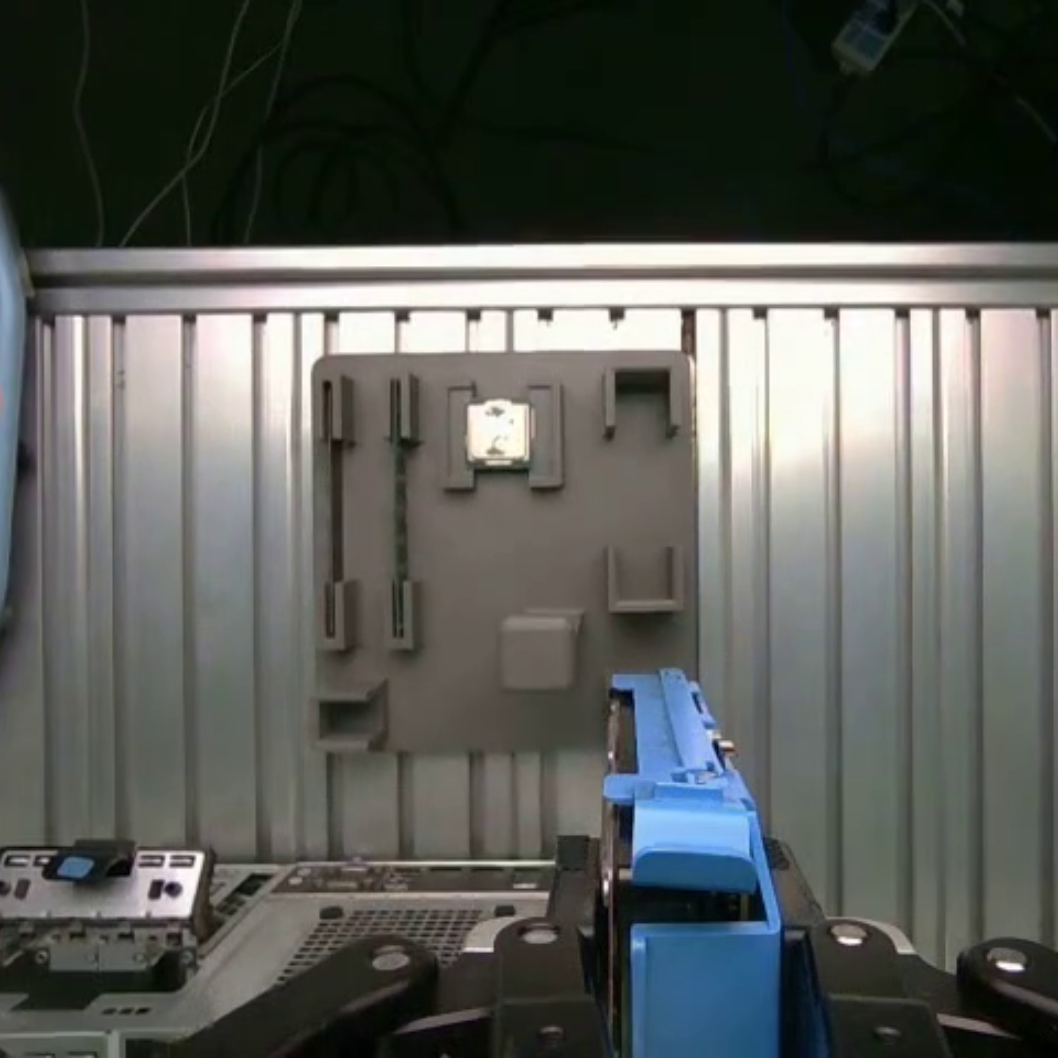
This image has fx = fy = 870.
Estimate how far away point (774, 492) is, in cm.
48.3
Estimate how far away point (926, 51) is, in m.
1.301
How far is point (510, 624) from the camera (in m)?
0.338
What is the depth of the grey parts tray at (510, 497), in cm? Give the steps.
Actual size ≈ 21.4 cm
Edge pixels: (504, 355), (504, 750)
Apparent size = 750 - 355 = 395 px
Depth = focal length * actual size / apparent size = 870 * 21.4 / 395 = 47.1 cm
